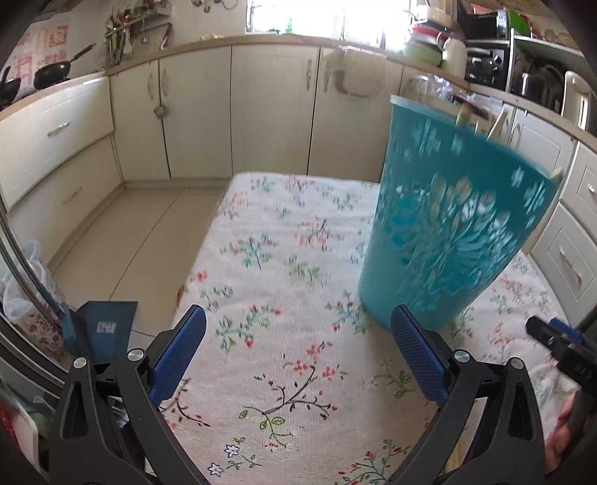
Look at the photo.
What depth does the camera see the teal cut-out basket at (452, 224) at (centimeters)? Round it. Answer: 9
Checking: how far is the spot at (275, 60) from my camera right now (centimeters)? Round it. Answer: 72
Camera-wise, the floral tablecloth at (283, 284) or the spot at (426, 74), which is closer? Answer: floral tablecloth at (283, 284)
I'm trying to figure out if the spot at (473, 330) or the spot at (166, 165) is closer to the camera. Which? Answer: spot at (473, 330)
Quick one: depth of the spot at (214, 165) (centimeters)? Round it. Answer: 104
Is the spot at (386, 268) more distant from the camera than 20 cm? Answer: no
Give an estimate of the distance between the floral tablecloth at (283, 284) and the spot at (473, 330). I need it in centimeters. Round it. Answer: 19
